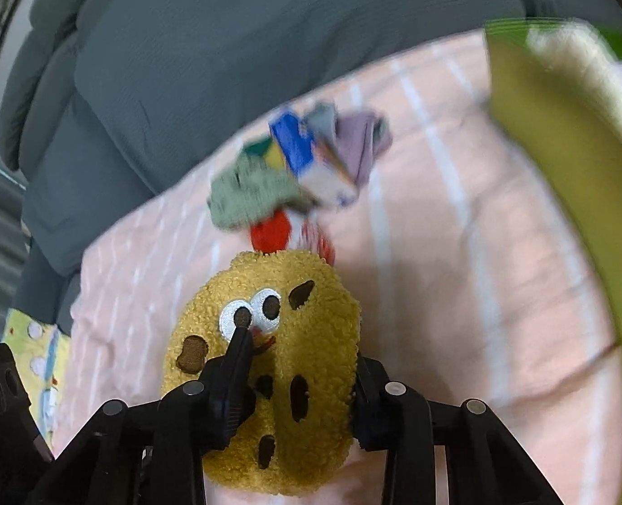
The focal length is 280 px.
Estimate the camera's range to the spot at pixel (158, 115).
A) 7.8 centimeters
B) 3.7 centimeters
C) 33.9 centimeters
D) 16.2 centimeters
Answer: C) 33.9 centimeters
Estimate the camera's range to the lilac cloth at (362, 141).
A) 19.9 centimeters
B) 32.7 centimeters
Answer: A) 19.9 centimeters
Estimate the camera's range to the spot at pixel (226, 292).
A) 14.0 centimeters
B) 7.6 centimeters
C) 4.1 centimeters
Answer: A) 14.0 centimeters
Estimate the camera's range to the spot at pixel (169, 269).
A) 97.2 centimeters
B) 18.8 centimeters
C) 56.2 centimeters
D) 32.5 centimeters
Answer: D) 32.5 centimeters
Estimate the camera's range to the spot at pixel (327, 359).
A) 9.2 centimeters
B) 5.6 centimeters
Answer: A) 9.2 centimeters
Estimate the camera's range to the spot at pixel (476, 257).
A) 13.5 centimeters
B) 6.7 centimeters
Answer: A) 13.5 centimeters
